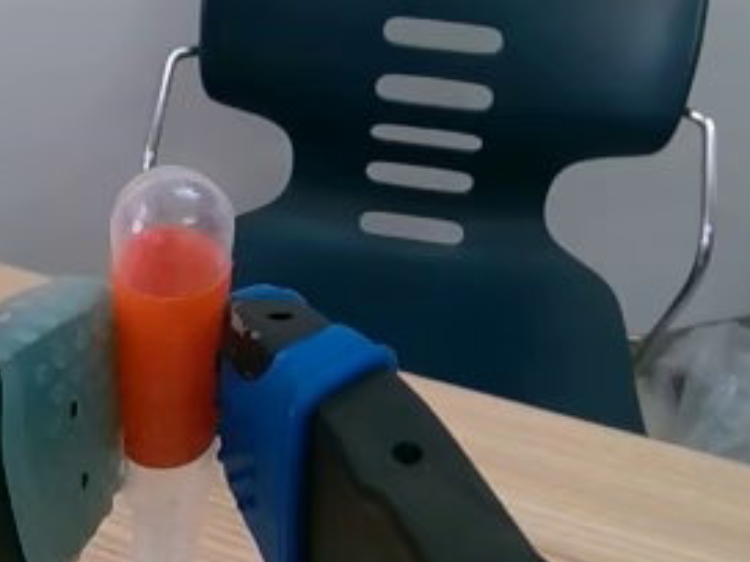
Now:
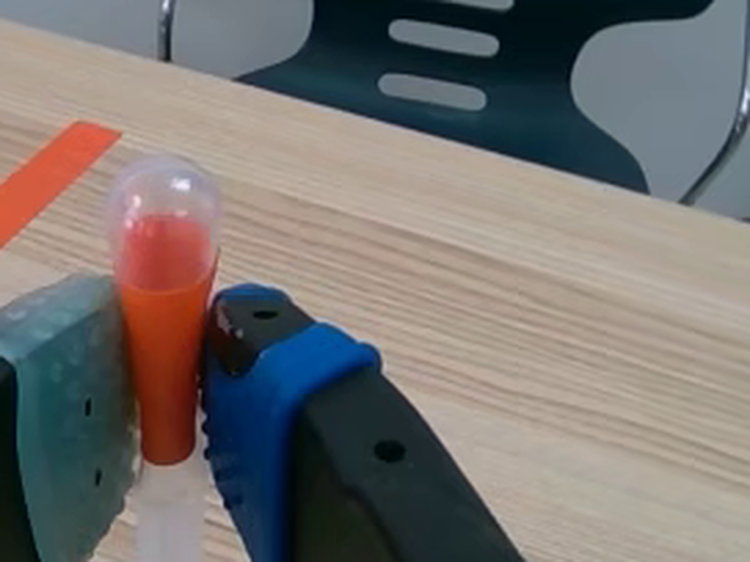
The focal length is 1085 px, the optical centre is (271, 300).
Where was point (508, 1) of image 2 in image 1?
[477, 142]
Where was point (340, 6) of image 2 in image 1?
[318, 152]
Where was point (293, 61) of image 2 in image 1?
[276, 205]
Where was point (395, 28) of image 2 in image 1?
[372, 170]
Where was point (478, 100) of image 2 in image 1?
[456, 234]
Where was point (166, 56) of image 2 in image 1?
hidden
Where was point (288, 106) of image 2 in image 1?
hidden
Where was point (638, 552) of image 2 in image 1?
out of view
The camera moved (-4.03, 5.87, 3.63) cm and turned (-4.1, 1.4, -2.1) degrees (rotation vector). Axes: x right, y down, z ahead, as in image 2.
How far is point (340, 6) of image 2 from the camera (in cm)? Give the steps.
Match in image 1: (318, 152)
Lens distortion: small
Corrected for the turn = (318, 152) rotated by (4.1, -1.4, 2.1) degrees = (299, 74)
Disparity in y = 74 - 6 = 68 px
Pixels from centre = 74 - 300 = -226 px
Depth = (focal length · move down - pixels from centre · move ahead) / disparity = (1085 · 5.87 - (-226) · 3.63) / 68 = (6368.95 - (-820.38)) / 68 = 7189.33 / 68 = 105.7 cm
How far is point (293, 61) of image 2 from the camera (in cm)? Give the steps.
Match in image 1: (276, 205)
Lens distortion: small
Corrected for the turn = (276, 205) rotated by (4.1, -1.4, 2.1) degrees = (254, 126)
Disparity in y = 126 - 61 = 65 px
Pixels from centre = 126 - 300 = -174 px
Depth = (focal length · move down - pixels from centre · move ahead) / disparity = (1085 · 5.87 - (-174) · 3.63) / 65 = (6368.95 - (-631.62)) / 65 = 7000.57 / 65 = 107.7 cm
